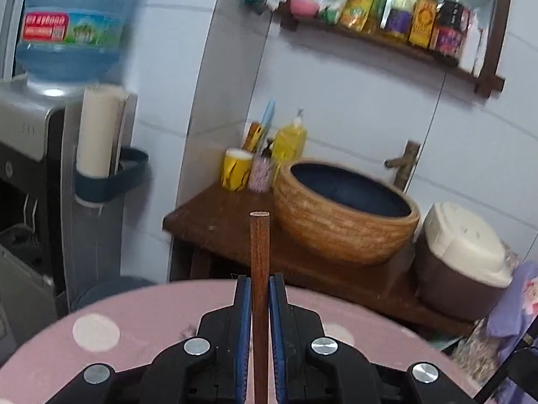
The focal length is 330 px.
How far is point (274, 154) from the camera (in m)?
1.00
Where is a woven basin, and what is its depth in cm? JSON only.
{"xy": [340, 212], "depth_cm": 65.2}
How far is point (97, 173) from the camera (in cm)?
57.7
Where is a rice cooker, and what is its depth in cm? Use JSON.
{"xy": [461, 267], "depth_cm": 55.5}
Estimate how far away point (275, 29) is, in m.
0.96
